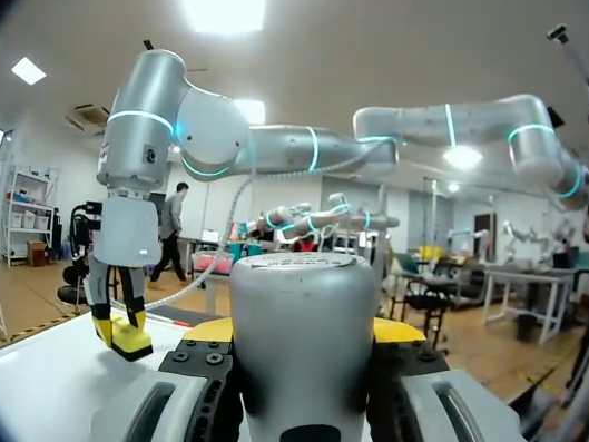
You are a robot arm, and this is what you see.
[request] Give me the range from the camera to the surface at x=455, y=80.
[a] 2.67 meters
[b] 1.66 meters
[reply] b
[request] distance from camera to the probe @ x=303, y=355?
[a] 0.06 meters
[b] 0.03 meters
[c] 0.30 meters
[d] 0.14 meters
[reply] a
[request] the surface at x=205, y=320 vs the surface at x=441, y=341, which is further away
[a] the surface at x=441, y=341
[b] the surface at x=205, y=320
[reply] a
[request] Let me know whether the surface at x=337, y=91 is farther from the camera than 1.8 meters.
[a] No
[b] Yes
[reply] b
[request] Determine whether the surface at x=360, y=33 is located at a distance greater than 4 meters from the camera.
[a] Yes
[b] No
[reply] b
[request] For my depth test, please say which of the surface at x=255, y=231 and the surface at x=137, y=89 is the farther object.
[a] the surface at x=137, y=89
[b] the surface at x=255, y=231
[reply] b
